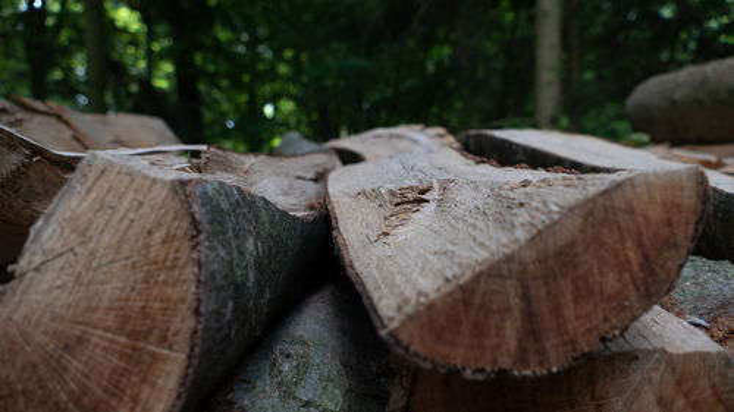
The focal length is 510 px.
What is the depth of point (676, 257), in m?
0.36
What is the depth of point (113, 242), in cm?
36.7
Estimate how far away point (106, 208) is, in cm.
37.4
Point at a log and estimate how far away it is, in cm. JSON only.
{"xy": [507, 255], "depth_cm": 33.8}
